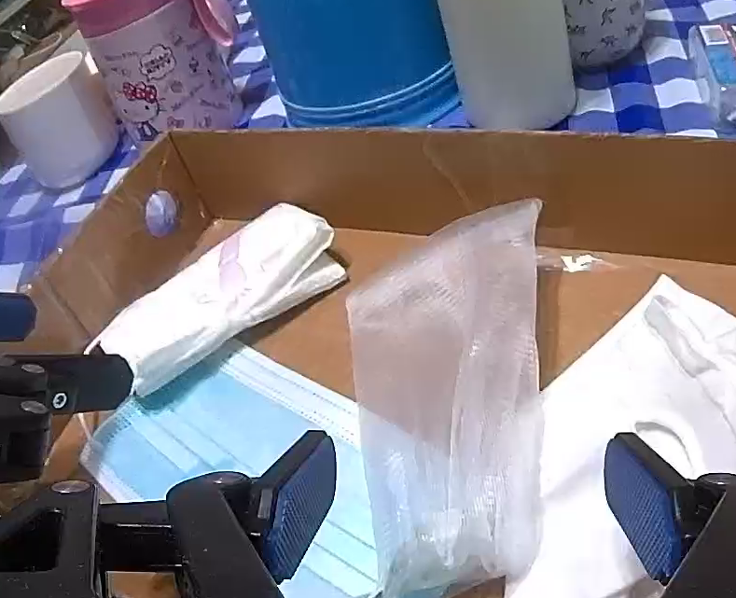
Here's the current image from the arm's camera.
dist the shallow cardboard box at (501,166) to the white cloth at (706,390)? Measure in millimeters. -> Roughly 135mm in a straight line.
am i right that the spot at (596,313) is further from camera than the white cloth at (706,390)
True or false? -> true
Of the two, the blue face mask at (193,446) and the spot at (198,186), which one is farther back? -> The spot at (198,186) is further away.
